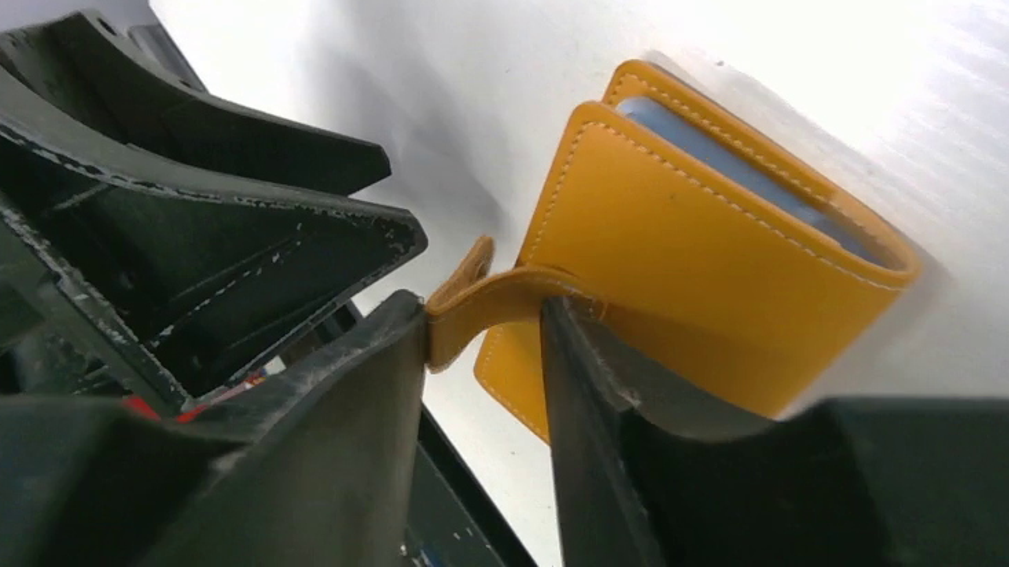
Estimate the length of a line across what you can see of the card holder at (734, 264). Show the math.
Physical size ≈ 6.7 cm
Opposite edges: (540, 202), (792, 396)
Size in the image = √((792 − 540)² + (396 − 202)²) = 318 px
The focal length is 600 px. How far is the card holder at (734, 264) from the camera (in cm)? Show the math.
Depth = focal length × physical size / size in the image = 600 × 6.7 / 318 = 12.6 cm
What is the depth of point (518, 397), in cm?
16.3
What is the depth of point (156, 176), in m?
0.145
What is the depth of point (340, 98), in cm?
27.2
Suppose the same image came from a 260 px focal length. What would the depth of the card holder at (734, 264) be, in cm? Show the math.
Depth = focal length × physical size / size in the image = 260 × 6.7 / 318 = 5.5 cm
